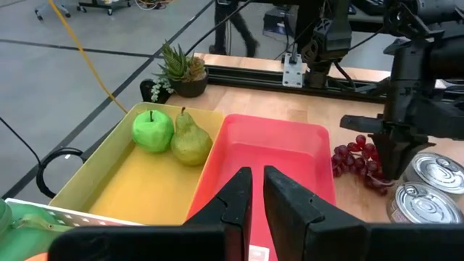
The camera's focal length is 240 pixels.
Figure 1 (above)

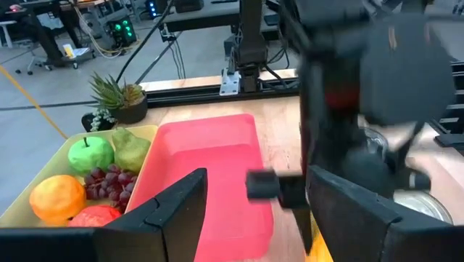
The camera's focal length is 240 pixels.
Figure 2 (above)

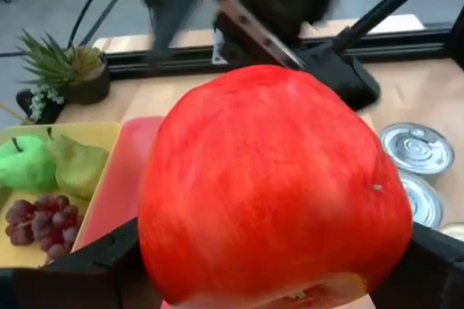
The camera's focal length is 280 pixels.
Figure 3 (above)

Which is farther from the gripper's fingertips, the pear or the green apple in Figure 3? green apple
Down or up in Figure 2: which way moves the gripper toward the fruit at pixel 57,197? down
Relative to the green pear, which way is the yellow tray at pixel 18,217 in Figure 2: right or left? left
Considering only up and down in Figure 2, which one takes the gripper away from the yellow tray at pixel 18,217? up
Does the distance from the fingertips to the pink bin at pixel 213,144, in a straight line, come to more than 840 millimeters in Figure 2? no
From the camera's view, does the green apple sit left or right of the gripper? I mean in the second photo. left
